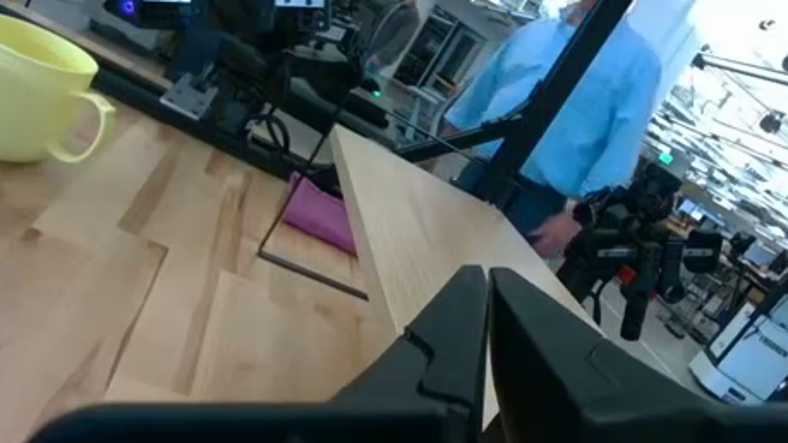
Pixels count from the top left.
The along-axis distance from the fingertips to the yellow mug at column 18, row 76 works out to 30 cm.
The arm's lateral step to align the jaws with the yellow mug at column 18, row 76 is 31 cm left.
